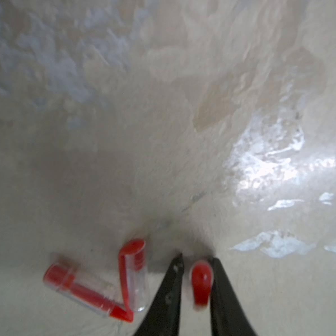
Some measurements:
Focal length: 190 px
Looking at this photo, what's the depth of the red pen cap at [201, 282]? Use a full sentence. Measured from the camera, the red pen cap at [201, 282] is 3.0 inches away.
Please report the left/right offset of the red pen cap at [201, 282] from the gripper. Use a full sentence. The lateral move that lines the hand up with the red pen cap at [201, 282] is 0.1 inches right.
